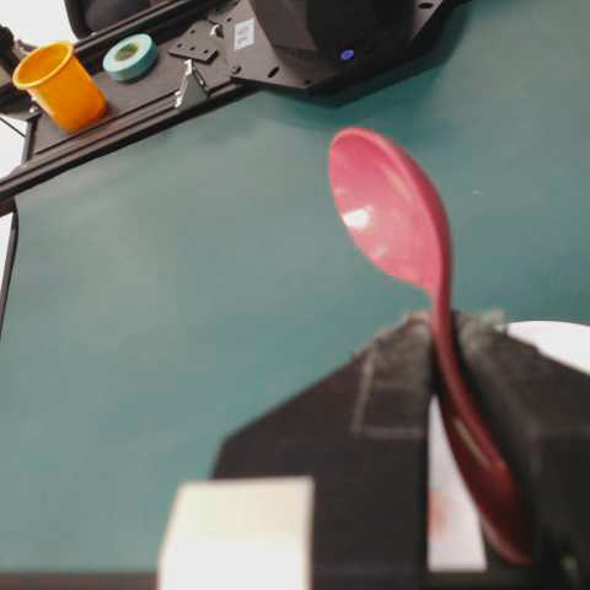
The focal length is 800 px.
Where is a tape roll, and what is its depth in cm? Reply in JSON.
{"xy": [129, 55], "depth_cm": 75.6}
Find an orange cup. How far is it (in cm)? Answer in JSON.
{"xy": [58, 84], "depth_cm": 68.1}
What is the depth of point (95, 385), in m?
0.52
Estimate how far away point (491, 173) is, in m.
0.51
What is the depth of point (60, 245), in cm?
61.9
